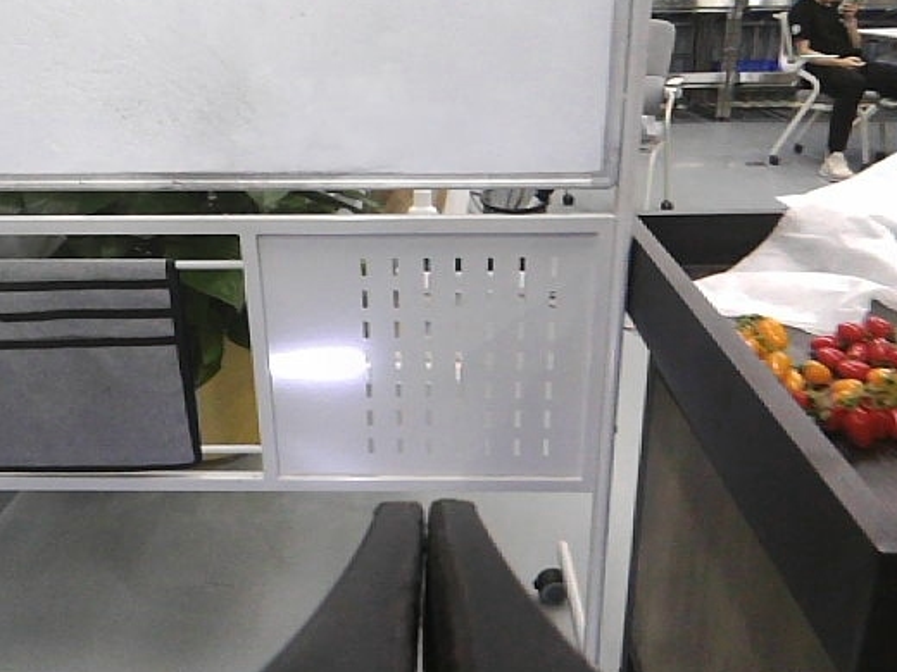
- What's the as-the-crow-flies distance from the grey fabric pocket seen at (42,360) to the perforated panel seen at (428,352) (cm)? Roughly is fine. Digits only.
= 51
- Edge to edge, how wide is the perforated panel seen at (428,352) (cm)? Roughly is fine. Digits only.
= 43
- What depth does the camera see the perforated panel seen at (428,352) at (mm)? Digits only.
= 1125
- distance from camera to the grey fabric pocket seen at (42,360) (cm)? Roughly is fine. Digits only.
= 112
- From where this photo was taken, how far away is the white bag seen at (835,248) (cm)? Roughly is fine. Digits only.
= 106
